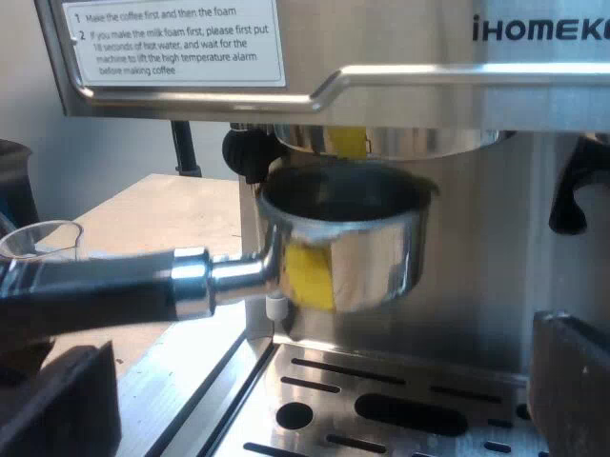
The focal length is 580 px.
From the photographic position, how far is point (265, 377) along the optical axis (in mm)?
325

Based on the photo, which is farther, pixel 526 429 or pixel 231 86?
pixel 526 429

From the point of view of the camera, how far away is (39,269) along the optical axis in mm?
200

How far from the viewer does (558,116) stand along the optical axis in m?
0.146

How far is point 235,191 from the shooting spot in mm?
726

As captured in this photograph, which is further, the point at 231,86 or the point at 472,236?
the point at 472,236

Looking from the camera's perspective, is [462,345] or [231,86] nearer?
[231,86]

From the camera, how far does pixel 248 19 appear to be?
16.0 cm

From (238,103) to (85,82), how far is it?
54 millimetres

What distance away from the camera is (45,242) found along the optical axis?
0.394 metres

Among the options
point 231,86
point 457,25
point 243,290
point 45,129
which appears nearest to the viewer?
point 457,25

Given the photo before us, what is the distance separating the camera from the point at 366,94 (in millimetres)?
159

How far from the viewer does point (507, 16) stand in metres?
0.140

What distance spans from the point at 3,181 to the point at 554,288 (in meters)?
0.873

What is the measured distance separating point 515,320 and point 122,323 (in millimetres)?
194

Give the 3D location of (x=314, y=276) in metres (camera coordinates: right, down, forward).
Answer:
(0.000, 0.012, 0.190)

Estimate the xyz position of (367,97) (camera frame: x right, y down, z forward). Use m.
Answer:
(0.015, -0.039, 0.160)

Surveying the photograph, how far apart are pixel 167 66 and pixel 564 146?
0.568 ft

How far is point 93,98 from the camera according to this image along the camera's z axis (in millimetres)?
190

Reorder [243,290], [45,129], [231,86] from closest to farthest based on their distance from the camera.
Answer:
[231,86] < [243,290] < [45,129]

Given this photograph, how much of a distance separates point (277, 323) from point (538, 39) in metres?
0.242

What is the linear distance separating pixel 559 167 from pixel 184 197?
0.531m

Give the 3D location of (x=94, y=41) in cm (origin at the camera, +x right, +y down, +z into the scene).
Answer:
(-6.7, -6.1, 18.0)
